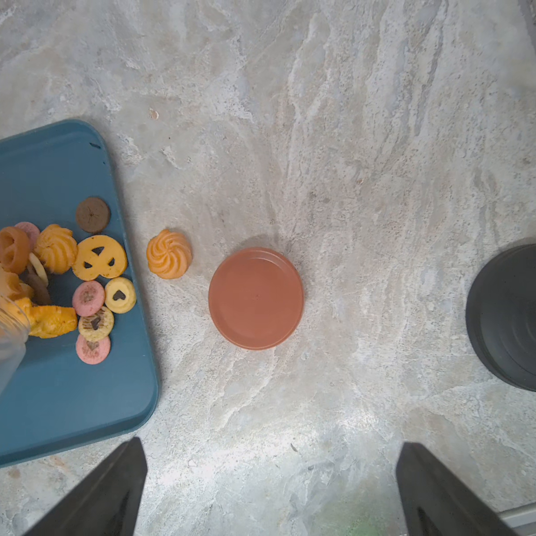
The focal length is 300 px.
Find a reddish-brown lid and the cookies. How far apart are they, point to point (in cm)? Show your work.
Reddish-brown lid: pixel (256, 298), depth ≈ 25.5 cm
Cookies: pixel (77, 273), depth ≈ 26.9 cm
Gap in the image plane ≈ 16.1 cm
Depth gap = 26.9 - 25.5 = 1.4 cm
Total distance = sqrt(gap in the image plane^2 + depth gap^2) = sqrt(16.1^2 + 1.4^2) = 16.2 cm
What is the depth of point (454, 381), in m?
0.258
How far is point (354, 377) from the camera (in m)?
0.264
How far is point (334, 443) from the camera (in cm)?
26.3
